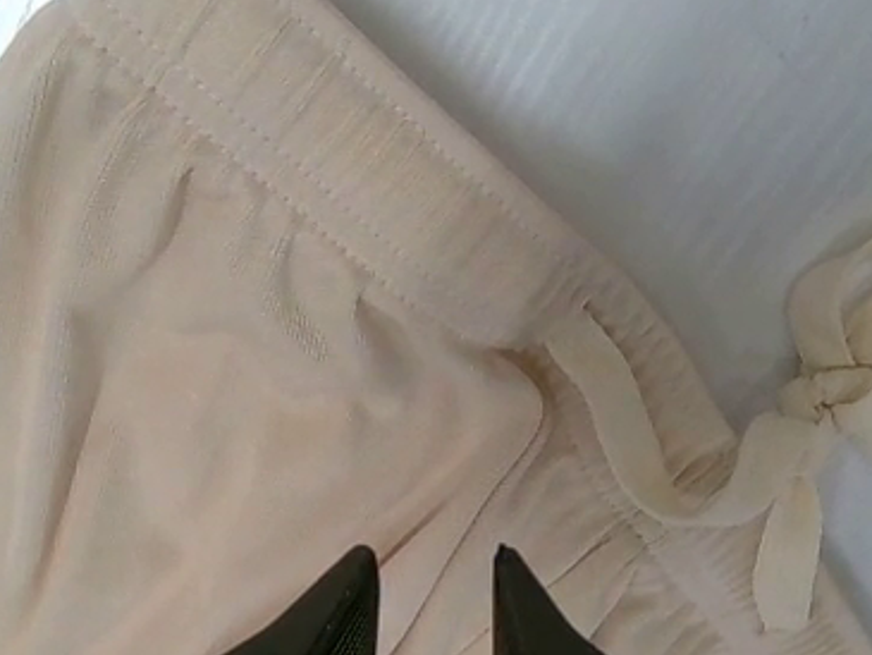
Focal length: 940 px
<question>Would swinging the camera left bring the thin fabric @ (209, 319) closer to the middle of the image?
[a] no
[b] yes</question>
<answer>[b] yes</answer>
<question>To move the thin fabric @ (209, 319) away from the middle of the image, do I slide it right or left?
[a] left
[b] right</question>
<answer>[a] left</answer>
